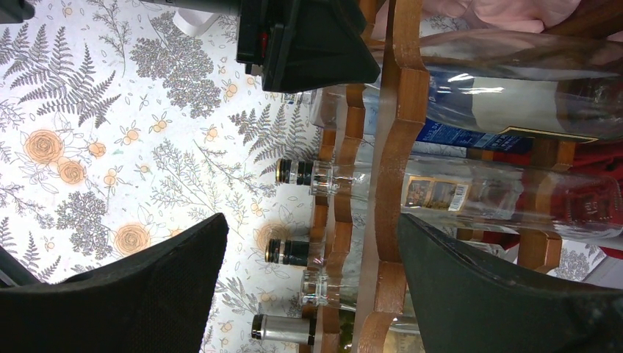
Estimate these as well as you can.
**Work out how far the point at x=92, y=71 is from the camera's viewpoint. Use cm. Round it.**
About 37 cm.

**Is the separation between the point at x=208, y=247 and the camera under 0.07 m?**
No.

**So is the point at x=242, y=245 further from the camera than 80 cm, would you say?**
No.

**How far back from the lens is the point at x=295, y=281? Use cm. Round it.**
About 42 cm.

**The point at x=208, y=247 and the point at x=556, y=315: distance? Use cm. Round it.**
About 11 cm.

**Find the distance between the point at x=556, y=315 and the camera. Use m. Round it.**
About 0.05 m.

